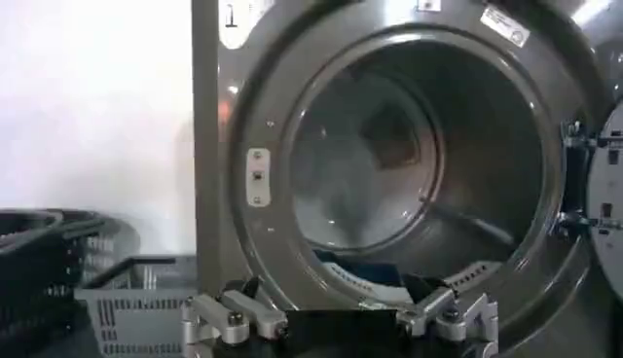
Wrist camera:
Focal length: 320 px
What's the depth to the spot at (91,210) (inches)?
4.7 inches

